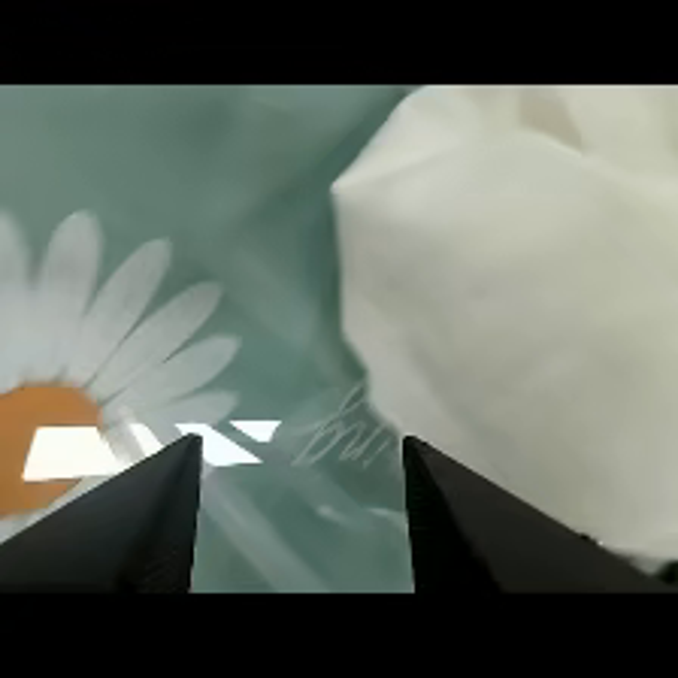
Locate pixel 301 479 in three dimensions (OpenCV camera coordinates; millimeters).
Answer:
(-5, 47, 262)

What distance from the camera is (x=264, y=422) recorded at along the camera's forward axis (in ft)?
0.79

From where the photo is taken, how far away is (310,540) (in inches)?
11.06

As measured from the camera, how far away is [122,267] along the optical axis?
0.608 ft

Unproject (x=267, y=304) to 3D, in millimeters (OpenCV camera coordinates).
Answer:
(-15, -14, 220)

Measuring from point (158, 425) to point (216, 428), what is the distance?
2.1cm

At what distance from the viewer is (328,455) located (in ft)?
0.87

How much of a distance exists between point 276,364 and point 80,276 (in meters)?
0.07

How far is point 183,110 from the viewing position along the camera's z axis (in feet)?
0.59

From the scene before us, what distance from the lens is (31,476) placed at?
192 mm

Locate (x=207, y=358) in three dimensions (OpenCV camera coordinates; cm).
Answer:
(-3.2, 0.2, 21.4)

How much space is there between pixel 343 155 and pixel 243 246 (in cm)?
4.2

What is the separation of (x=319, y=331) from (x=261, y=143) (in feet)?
0.22

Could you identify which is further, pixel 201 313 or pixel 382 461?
pixel 382 461

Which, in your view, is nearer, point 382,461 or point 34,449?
point 34,449

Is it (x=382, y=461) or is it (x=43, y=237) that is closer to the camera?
(x=43, y=237)

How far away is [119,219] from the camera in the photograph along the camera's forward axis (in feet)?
0.59

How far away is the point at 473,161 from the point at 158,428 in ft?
0.43

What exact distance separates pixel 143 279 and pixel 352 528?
0.15 metres

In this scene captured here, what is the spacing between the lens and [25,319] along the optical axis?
0.17m

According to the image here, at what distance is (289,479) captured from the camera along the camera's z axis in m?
0.26
